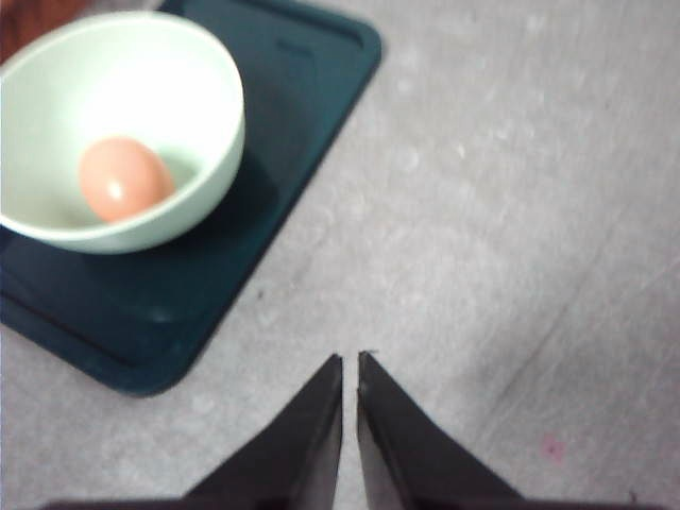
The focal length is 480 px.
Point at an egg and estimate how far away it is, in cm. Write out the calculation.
Location: (125, 176)
Edge pixels: (84, 198), (157, 156)
Size in the image = √((157 - 84)² + (198 - 156)²) = 84 px
Real size ≈ 4.0 cm
Distance from the camera = focal length × real size / size in the image = 480 × 4.0 / 84 = 22.9 cm
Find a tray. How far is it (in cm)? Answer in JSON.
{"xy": [309, 86], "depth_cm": 30.7}
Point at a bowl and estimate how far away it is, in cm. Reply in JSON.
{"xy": [207, 118], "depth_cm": 26.8}
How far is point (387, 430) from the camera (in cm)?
8.5
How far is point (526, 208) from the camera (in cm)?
26.8
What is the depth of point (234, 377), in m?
0.237
